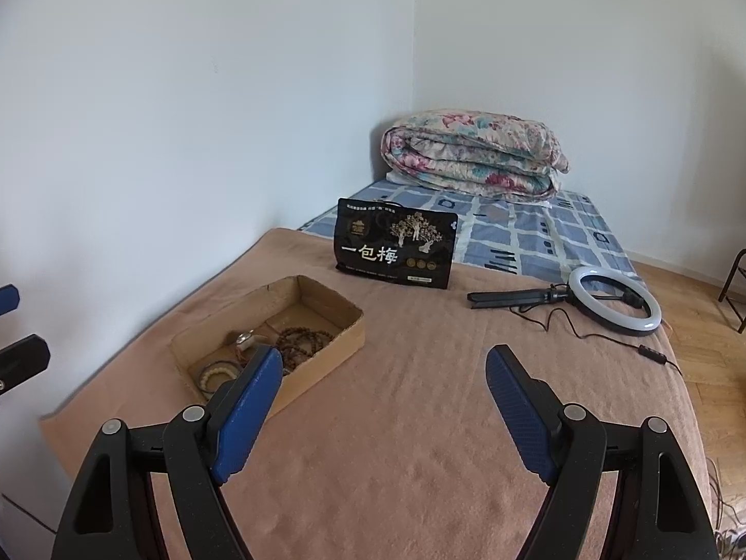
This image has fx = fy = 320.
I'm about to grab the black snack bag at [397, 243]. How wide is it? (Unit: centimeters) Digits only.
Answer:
14.8
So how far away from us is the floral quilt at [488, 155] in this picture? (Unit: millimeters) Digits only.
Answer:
1102
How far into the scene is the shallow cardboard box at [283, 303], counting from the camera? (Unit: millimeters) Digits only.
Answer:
523
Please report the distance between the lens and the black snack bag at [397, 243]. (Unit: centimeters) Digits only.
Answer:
59.8
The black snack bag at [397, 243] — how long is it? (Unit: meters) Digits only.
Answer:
0.233
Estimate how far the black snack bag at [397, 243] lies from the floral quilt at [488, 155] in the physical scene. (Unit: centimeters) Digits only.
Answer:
72.9
